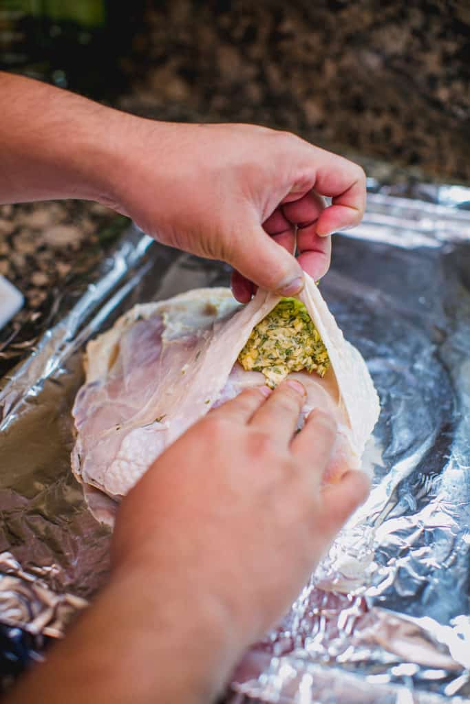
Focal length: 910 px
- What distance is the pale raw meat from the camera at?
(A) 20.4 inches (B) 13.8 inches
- (A) 20.4 inches
